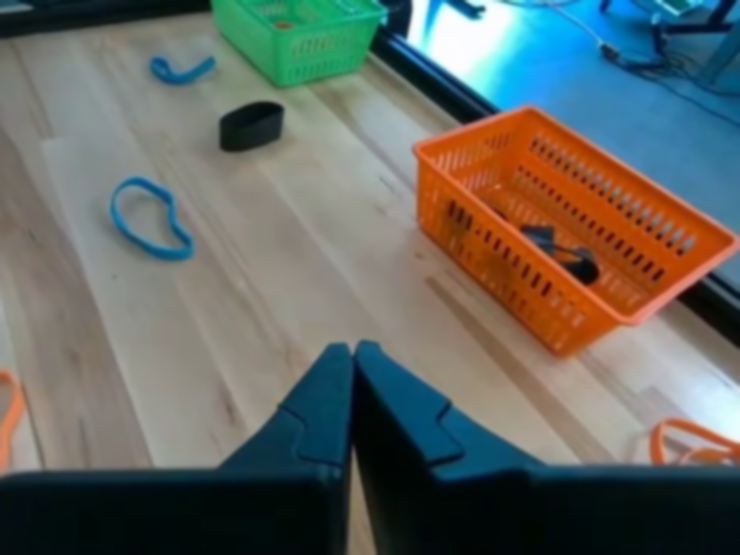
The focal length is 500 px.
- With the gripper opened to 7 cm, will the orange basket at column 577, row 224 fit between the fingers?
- Nope
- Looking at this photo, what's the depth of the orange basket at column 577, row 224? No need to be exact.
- Depth: 33 cm.
